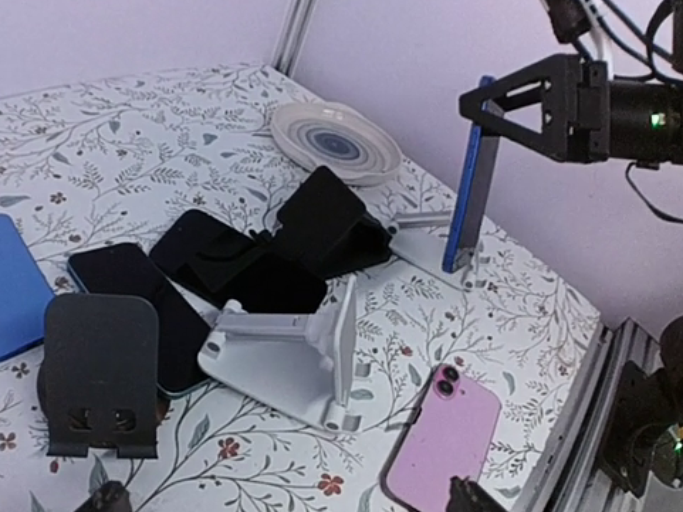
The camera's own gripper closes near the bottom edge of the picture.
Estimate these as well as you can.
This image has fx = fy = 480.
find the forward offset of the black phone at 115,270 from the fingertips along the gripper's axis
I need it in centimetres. About 26.8cm
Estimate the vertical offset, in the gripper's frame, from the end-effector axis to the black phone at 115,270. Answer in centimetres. 7.5cm down
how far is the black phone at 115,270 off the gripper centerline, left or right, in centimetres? 13.9cm left
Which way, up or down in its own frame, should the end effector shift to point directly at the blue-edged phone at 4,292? Down
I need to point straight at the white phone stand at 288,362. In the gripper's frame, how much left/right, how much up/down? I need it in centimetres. 0.1cm left, then 13.2cm down
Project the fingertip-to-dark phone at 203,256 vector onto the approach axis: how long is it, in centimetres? About 30.9cm
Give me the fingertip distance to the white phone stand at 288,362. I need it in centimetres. About 26.4cm
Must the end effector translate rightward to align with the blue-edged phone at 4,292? No
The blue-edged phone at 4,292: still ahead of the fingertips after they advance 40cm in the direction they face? No
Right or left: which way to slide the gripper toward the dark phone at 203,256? Left
